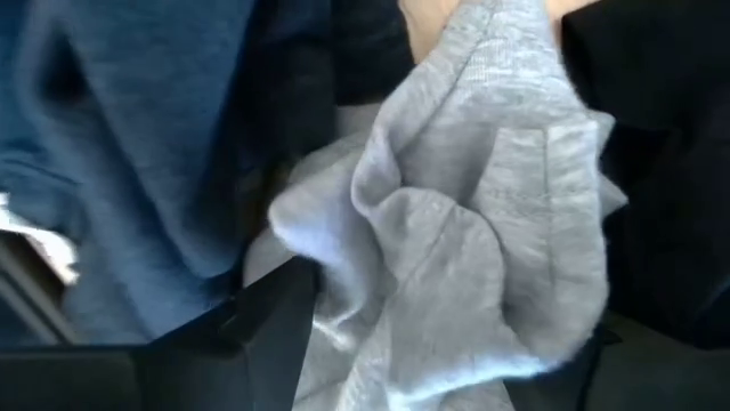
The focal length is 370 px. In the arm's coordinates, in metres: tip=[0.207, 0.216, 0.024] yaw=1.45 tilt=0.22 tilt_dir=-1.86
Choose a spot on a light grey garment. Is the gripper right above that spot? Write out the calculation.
Light grey garment: pixel (456, 230)
Spot straight below the gripper: (400, 269)
Error right in the image: about 0.014 m
Error up in the image: about 0.022 m
Image right, in the arm's axes = (cos(yaw), sin(yaw)) = (cos(1.45), sin(1.45)) = (0.121, 0.993)
Image up, in the arm's axes = (-sin(yaw), cos(yaw)) = (-0.993, 0.121)
Move = error right * image right + error up * image up = 0.014 * (0.121, 0.993) + 0.022 * (-0.993, 0.121) = (-0.020, 0.017) m
Goal = tip + move = (0.207, 0.216) + (-0.020, 0.017) = (0.187, 0.233) m
Length of the move = sqrt((-0.020)^2 + 0.017^2) = 0.026 m
Lined up (within 0.02 m)? 0.026 >= 0.02, so no
